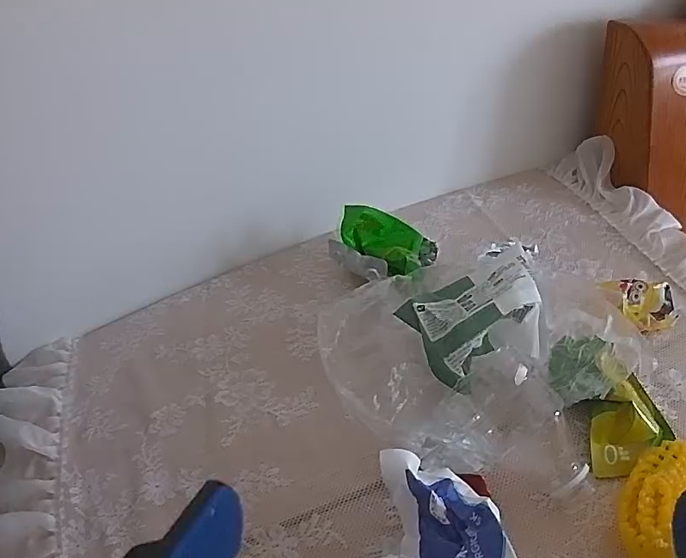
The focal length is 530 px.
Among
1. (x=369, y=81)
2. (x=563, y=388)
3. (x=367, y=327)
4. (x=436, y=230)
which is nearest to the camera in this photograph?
(x=563, y=388)

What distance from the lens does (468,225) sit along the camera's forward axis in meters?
0.535

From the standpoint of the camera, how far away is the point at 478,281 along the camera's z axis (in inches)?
14.41

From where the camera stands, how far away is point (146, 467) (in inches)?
14.97

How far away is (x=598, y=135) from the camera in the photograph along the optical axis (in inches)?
21.55

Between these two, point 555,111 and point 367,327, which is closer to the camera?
point 367,327

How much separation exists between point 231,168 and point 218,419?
23.3 cm

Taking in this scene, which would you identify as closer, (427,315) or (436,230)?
(427,315)

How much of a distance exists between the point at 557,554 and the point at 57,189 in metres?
0.508

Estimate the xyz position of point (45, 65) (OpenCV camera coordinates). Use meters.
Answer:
(-0.266, -0.189, 0.381)

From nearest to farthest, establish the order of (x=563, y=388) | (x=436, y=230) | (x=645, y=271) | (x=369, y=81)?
(x=563, y=388) < (x=645, y=271) < (x=369, y=81) < (x=436, y=230)

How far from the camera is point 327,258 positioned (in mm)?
530

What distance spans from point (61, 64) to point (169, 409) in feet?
1.023

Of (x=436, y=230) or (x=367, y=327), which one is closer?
(x=367, y=327)

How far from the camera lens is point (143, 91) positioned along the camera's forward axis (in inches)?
16.90

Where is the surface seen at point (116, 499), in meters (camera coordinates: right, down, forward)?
(-0.185, 0.161, 0.362)

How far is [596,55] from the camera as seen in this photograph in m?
0.523

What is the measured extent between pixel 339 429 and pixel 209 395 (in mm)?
120

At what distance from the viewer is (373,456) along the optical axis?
0.352 m

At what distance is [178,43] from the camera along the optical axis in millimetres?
415

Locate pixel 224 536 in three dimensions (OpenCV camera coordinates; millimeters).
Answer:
(-27, 53, 102)

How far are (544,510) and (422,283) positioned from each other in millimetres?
184

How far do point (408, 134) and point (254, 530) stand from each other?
39.7cm
